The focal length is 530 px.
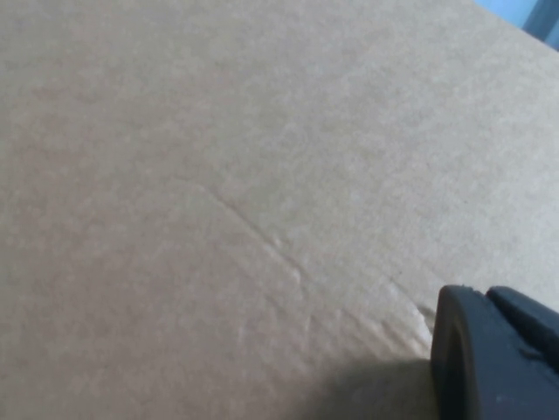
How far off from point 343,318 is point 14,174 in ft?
0.29

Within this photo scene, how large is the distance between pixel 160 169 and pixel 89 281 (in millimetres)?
37

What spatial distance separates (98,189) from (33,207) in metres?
0.02

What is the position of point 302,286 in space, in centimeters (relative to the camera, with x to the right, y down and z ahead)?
(0.7, 1.7, 12.9)

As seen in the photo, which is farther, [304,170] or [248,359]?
[304,170]

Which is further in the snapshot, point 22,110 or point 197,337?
point 22,110

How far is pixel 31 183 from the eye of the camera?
13.5cm

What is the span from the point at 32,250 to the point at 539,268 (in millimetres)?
127

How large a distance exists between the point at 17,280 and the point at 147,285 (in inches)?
1.11

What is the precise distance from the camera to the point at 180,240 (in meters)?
0.13

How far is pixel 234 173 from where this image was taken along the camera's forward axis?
5.78 inches

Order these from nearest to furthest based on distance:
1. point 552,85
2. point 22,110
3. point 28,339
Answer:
point 28,339 → point 22,110 → point 552,85

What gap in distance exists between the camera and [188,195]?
14.0 centimetres

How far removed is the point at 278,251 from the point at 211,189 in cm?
2.6

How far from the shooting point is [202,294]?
12.4 cm

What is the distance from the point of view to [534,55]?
8.09 inches

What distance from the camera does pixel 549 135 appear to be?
175mm

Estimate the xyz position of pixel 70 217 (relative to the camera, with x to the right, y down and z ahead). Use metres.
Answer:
(-0.050, 0.000, 0.131)

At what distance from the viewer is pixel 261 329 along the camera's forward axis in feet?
0.40

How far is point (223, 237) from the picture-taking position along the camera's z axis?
134 millimetres

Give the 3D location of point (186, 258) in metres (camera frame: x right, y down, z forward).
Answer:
(-0.021, 0.010, 0.129)

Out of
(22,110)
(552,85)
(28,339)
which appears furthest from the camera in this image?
(552,85)

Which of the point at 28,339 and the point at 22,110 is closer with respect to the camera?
the point at 28,339
